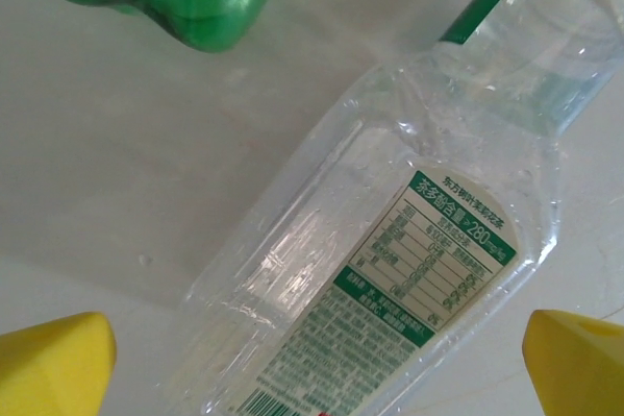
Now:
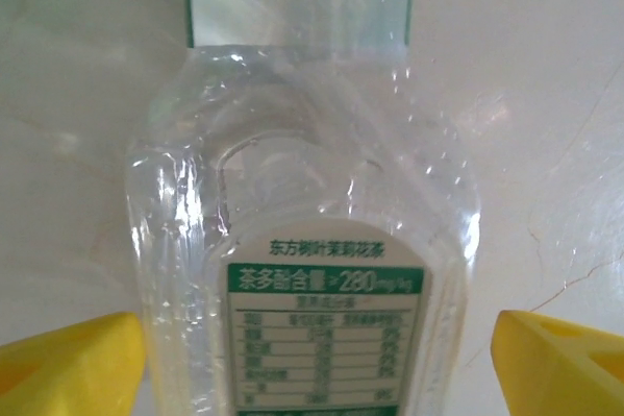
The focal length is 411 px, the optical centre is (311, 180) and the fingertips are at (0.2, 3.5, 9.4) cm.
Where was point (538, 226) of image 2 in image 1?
[607, 243]
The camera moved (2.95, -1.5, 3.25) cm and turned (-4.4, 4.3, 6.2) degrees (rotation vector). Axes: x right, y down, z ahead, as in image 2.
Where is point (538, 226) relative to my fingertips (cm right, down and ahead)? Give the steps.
Same point in image 1: (607, 243)
Lens distortion: small
Corrected for the turn = (607, 243) rotated by (4.4, -4.3, -6.2) degrees = (564, 180)
Parallax in y = 180 - 226 = -46 px
Pixels from centre = 180 - 180 = 0 px
Depth = (focal length * move down - pixels from centre * move ahead) / parallax = (411 * (-1.5) - 0 * 3.25) / (-46) = (-616.5 - 0) / (-46) = -616.5 / (-46) = 13.4 cm
Right of the camera = (x - centre x) * depth / focal length = (538 - 311) * 13.4 / 411 = 7.4 cm
Down from the camera = (y - centre y) * depth / focal length = (226 - 180) * 13.4 / 411 = 1.5 cm
From the fingertips = (right, down, depth) - fingertips = (7.4, 1.5, 13.4) - (0.2, 3.5, 9.4) = (7.2, -2.0, 4.0) cm
Between the fingers? no
